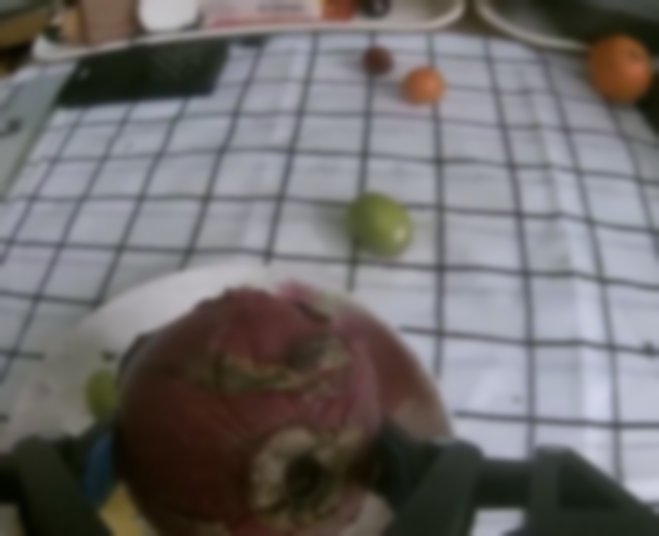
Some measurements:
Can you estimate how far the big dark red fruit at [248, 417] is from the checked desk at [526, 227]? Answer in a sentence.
The segment joining the checked desk at [526, 227] and the big dark red fruit at [248, 417] has a length of 22.3 cm.
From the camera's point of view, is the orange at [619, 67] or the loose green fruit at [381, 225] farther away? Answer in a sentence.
Comparing how far the loose green fruit at [381, 225] and the orange at [619, 67] are from the camera, the farther is the orange.
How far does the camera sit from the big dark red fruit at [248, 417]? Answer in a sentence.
The scene depth at the big dark red fruit at [248, 417] is 9.1 cm.
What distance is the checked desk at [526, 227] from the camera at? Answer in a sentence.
Measured from the camera, the checked desk at [526, 227] is 26.9 cm away.
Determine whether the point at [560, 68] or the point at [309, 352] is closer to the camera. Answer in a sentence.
Between the point at [560, 68] and the point at [309, 352], the lens is nearest to the point at [309, 352].
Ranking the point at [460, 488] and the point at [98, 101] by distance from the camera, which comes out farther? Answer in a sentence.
Ranking the point at [460, 488] and the point at [98, 101] by depth, the farther comes out as the point at [98, 101].
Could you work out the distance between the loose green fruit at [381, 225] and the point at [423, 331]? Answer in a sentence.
As the crow flies, the loose green fruit at [381, 225] to the point at [423, 331] is 5.6 cm.
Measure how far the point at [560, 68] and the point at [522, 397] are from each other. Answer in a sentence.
The 3D distance between the point at [560, 68] and the point at [522, 397] comes to 26.6 cm.
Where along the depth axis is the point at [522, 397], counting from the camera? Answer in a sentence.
Relative to the camera, the point at [522, 397] sits at a depth of 21.6 cm.
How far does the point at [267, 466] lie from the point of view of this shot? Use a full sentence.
The camera's distance to the point at [267, 466] comes out to 9.0 cm.
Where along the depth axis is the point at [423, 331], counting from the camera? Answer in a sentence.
Seen from the camera, the point at [423, 331] lies at a depth of 24.0 cm.
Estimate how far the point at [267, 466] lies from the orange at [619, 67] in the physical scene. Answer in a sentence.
A string stretched from the orange at [619, 67] to the point at [267, 466] would measure 35.2 cm.
